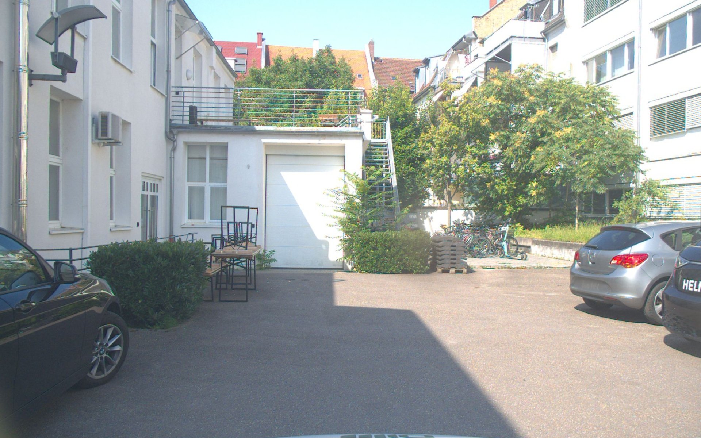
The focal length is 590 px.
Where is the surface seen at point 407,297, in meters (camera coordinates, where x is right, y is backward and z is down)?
(0.97, -11.18, 1.48)

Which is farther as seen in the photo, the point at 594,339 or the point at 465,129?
the point at 465,129

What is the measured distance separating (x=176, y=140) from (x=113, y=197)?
3.69 m

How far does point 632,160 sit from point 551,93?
4.91m

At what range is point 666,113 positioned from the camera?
76.3ft

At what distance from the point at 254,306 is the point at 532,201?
17123 mm

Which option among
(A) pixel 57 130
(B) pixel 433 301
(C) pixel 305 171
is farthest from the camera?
(C) pixel 305 171

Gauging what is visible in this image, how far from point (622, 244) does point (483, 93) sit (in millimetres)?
17457

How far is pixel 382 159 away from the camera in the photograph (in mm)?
24736

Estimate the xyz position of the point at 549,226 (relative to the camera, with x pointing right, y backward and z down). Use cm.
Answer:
(803, -2450, 42)

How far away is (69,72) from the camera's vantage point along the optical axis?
372 inches

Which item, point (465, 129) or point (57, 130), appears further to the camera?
point (465, 129)

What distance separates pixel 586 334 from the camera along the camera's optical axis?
780 centimetres

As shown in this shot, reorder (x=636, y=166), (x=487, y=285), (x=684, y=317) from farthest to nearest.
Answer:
(x=636, y=166) → (x=487, y=285) → (x=684, y=317)

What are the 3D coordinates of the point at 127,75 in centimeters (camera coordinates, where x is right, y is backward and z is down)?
(-537, -1387, -314)

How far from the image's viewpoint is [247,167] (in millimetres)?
17537

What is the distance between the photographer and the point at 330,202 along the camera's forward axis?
18370 millimetres

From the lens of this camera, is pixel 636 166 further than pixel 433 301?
Yes

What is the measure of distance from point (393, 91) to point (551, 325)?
933 inches

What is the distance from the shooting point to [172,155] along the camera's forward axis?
1734 cm

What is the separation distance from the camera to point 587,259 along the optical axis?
31.5ft

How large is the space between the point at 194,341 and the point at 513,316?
188 inches

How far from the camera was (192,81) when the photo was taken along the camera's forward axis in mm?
20774
